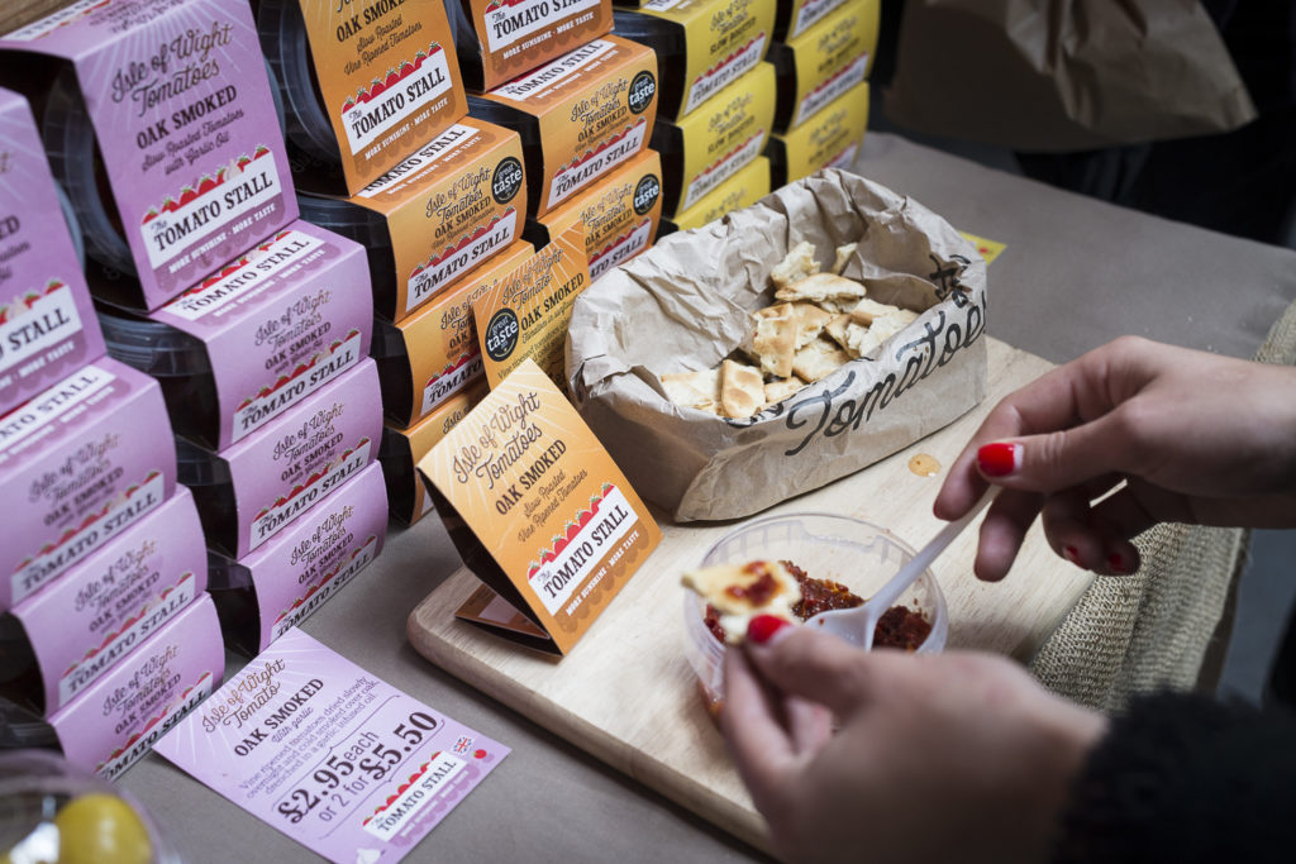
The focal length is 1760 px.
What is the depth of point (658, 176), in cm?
94.8
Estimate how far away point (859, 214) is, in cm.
98.8
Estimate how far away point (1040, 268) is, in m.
1.092
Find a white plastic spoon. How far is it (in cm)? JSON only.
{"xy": [894, 590], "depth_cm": 75.8}
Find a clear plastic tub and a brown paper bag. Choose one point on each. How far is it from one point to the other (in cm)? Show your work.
Clear plastic tub: pixel (818, 559), depth ≈ 85.1 cm
Brown paper bag: pixel (714, 321), depth ≈ 93.6 cm
Offset in the image plane ≈ 12.9 cm
Depth offset = 93.6 − 85.1 = 8.5 cm
Straight-line distance = √(offset in the image plane² + depth offset²) = √(12.9² + 8.5²) = 15.4 cm
